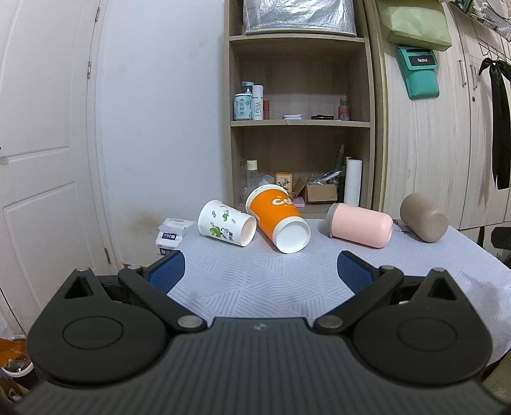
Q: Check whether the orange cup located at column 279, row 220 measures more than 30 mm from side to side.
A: yes
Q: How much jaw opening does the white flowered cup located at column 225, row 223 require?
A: ~58 mm
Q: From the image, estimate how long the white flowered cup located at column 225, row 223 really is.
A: ~101 mm
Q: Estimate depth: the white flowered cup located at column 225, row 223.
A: ~383 mm
